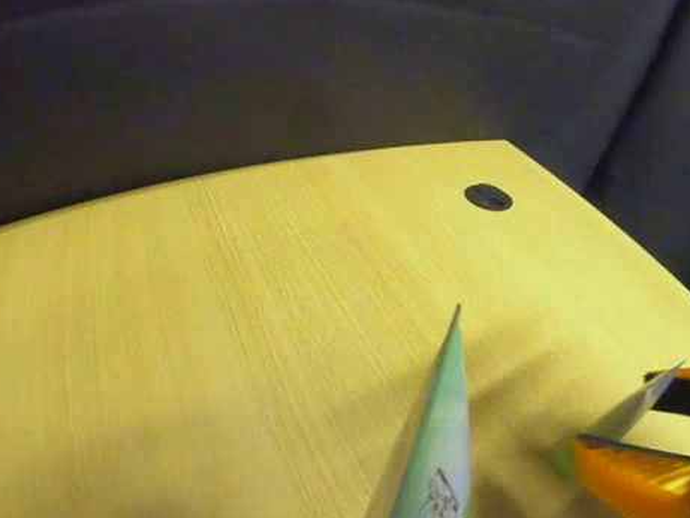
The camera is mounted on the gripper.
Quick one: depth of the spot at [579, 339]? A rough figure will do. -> 35 centimetres
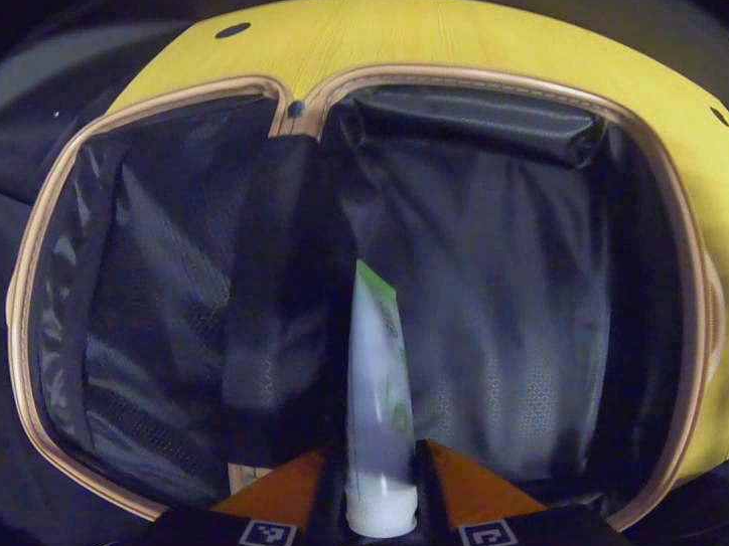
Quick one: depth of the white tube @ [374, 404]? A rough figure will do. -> 12 centimetres
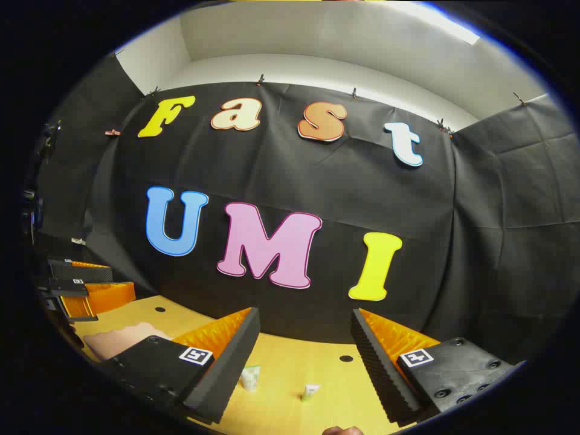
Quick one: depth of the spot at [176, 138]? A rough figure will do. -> 79 centimetres
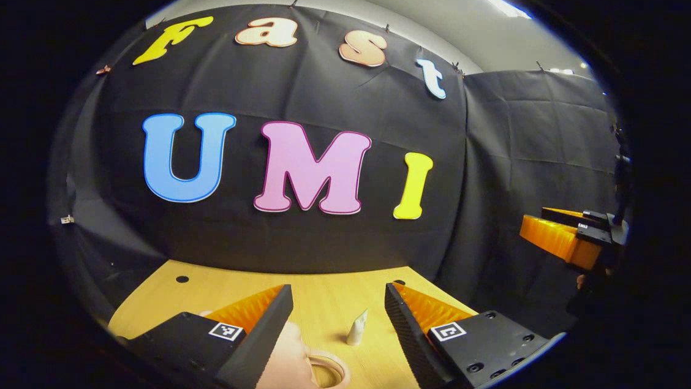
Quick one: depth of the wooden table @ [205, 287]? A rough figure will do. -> 49 centimetres
